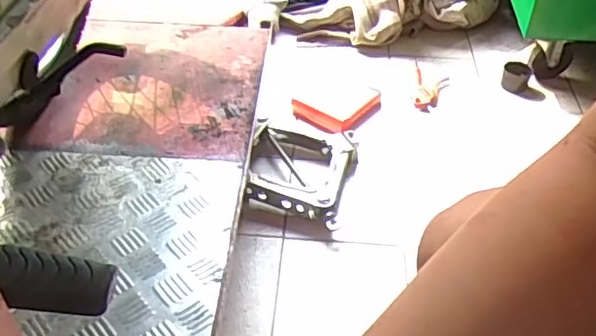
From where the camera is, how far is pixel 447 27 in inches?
55.57

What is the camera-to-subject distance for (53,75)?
68.5 cm

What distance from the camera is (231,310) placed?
878mm

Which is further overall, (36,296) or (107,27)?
(107,27)

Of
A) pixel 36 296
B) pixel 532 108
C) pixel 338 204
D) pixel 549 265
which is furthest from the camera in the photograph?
pixel 532 108

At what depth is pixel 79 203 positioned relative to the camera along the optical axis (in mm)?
773

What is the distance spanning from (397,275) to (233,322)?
27.7 centimetres

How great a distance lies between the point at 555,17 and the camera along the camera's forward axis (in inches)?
47.02

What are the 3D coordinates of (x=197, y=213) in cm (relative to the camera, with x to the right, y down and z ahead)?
(-12.8, 5.8, 77.2)

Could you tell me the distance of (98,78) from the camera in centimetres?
95.8

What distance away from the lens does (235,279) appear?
0.917 meters

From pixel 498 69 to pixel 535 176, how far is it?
1.070 m

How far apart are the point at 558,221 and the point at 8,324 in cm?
25.2

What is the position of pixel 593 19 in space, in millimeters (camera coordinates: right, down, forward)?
(592, -298, 1216)

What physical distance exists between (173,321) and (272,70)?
0.903 meters

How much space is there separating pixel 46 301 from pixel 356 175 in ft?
2.403

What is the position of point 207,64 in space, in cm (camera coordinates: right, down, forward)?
(-15.0, -17.1, 100.3)

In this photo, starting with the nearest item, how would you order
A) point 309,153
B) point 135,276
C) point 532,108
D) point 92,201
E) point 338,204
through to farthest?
1. point 135,276
2. point 92,201
3. point 338,204
4. point 309,153
5. point 532,108

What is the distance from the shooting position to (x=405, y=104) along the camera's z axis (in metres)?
1.229

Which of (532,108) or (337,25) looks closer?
(532,108)

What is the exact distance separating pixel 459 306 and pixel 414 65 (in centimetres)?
109.2

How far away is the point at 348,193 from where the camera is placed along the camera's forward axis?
41.34 inches

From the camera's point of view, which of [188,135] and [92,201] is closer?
[92,201]
